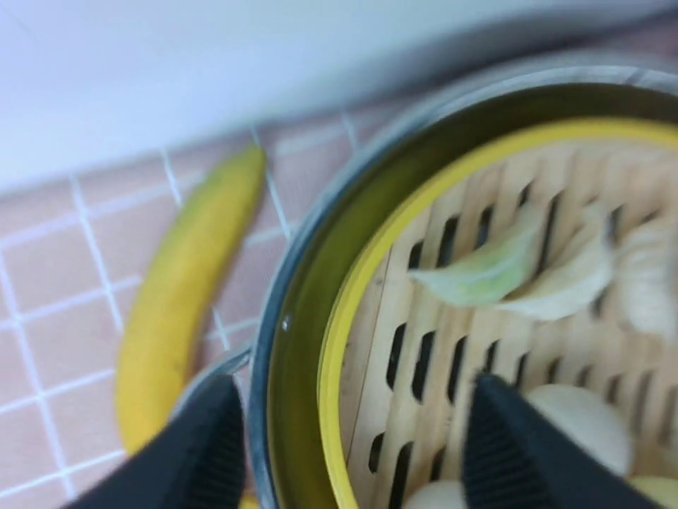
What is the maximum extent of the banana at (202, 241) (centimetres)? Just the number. 13.8
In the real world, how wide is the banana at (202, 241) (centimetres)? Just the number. 3.1
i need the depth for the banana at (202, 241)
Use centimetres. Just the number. 28.2
